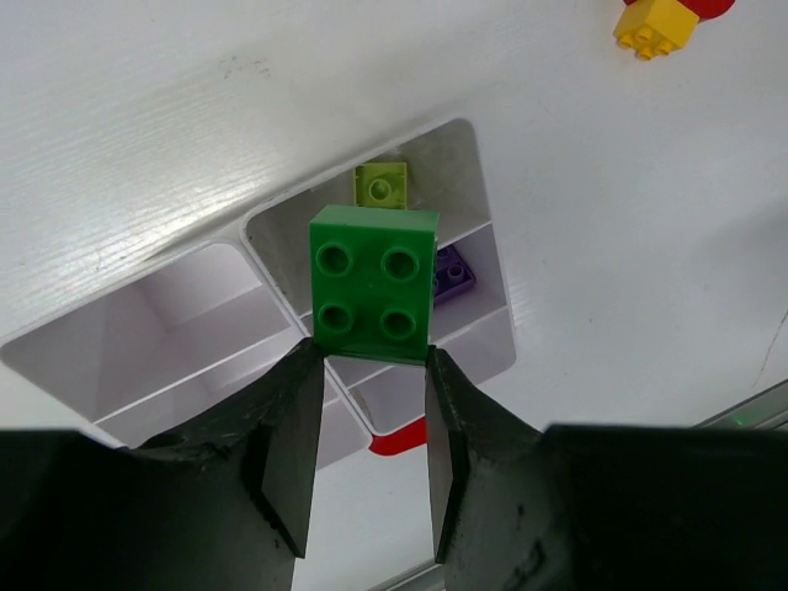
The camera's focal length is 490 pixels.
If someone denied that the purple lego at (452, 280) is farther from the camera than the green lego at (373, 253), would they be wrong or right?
wrong

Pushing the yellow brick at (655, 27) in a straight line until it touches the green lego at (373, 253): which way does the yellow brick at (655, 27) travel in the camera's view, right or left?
left

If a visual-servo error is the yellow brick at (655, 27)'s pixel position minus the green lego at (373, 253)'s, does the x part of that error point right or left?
right

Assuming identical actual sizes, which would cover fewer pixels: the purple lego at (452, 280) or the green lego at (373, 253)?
the purple lego

